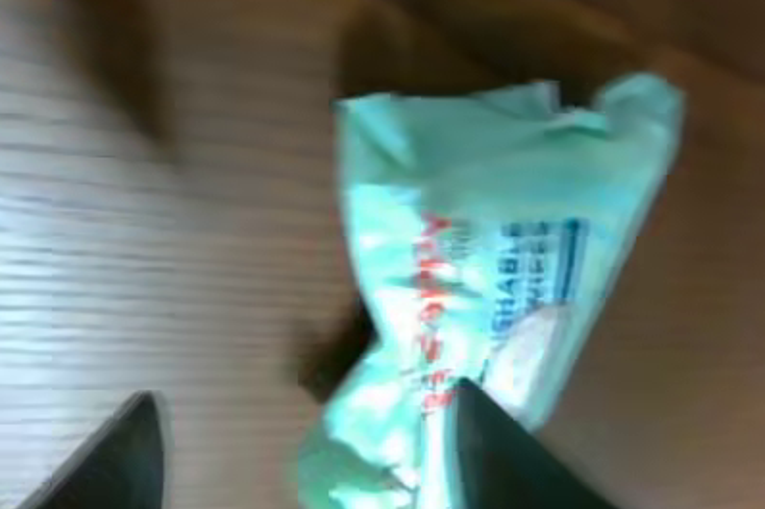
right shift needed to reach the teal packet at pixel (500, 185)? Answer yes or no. yes
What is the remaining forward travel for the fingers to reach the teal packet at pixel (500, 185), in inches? Roughly 1.4in ahead of the tips.
